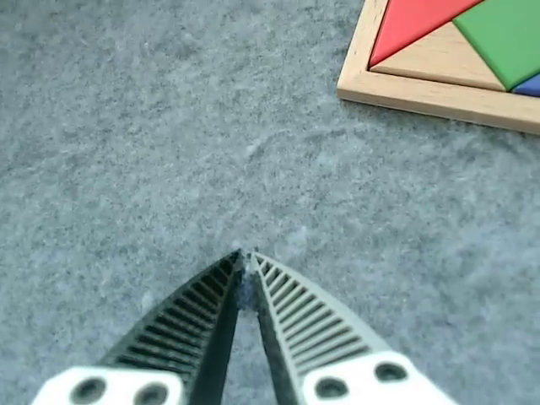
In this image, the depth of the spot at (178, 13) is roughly 19.9 cm.
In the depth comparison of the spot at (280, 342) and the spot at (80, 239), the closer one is the spot at (280, 342).
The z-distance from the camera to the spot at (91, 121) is 19.8 cm.
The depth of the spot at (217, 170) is 17.1 cm.
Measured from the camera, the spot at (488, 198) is 13.8 cm away.
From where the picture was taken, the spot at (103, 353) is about 16.6 cm away.
